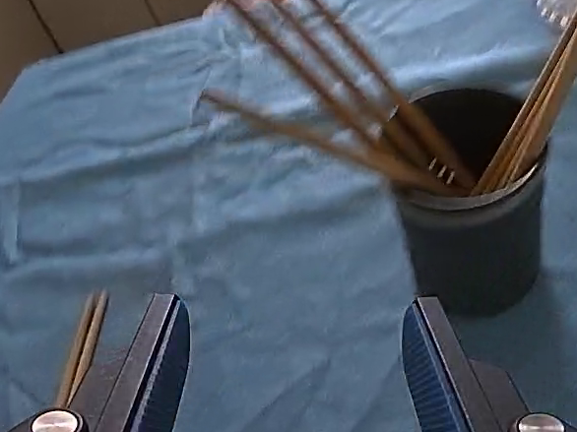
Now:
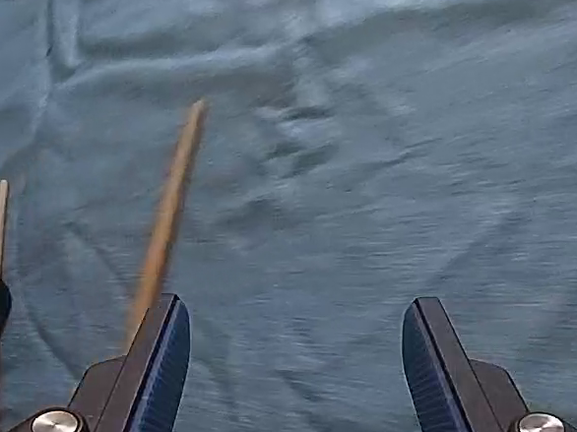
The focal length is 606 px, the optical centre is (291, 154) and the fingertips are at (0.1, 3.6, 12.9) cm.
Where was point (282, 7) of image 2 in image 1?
[167, 218]
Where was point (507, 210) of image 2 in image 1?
[316, 361]
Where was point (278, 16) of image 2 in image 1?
[164, 225]
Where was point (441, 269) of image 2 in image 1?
[266, 404]
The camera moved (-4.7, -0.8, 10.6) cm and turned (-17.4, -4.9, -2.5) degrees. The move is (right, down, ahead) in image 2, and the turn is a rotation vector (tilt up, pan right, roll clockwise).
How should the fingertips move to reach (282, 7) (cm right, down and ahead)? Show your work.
In image 1: (167, 218)
Lens distortion: small
Corrected for the turn = (167, 218) rotated by (17.4, 4.9, 2.5) degrees = (220, 28)
Disparity in x = 220 - 282 = -62 px
Pixels from centre = 220 - 291 = -71 px
Depth = (focal length · move right - pixels from centre · move ahead) / disparity = (606 · (-4.7) - (-71) · 10.6) / (-62) = (-2848.2 - (-752.6)) / (-62) = -2095.6 / (-62) = 33.8 cm
Right of the camera ≈ -0.5 cm
Down from the camera ≈ -8.4 cm
Offset = (right, down, depth) - fingertips = (-0.5, -8.4, 33.8) - (0.1, 3.6, 12.9) = (-0.6, -12.0, 20.9) cm
If I closed now, would that point be between the fingertips? no
